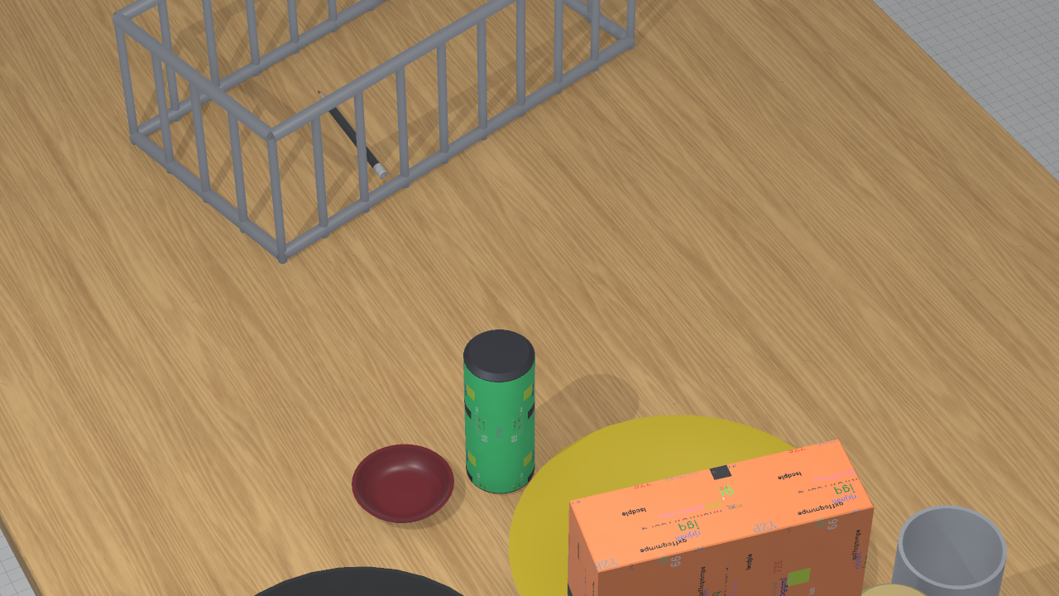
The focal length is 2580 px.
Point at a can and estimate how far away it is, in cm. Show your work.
Pixel: (500, 410)
Opposite edges: (465, 411), (534, 411)
Size in the image = 534 − 465 = 69 px
Actual size ≈ 5.2 cm
Depth = focal length × actual size / size in the image = 2580 × 5.2 / 69 = 194.4 cm
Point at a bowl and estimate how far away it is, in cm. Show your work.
Pixel: (403, 483)
Opposite edges: (352, 483), (453, 483)
Size in the image = 453 − 352 = 101 px
Actual size ≈ 7.8 cm
Depth = focal length × actual size / size in the image = 2580 × 7.8 / 101 = 199.2 cm
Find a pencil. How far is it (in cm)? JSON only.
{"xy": [351, 135], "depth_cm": 225.6}
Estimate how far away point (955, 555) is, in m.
1.85
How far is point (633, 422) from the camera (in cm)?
200.7
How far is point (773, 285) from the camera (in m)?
2.13
